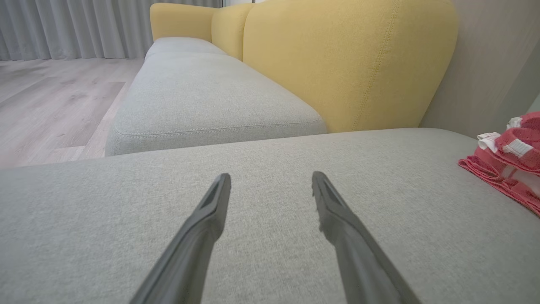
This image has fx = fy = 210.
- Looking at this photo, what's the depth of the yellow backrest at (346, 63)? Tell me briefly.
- Somewhere near 561 mm.
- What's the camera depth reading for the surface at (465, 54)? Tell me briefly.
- Looks like 545 mm.
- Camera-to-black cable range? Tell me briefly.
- I can't see the black cable here.
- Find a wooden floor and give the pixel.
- (51, 92)
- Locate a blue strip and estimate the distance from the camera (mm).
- I don't see any blue strip in this image.
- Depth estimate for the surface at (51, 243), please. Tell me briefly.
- It's roughly 158 mm from the lens.
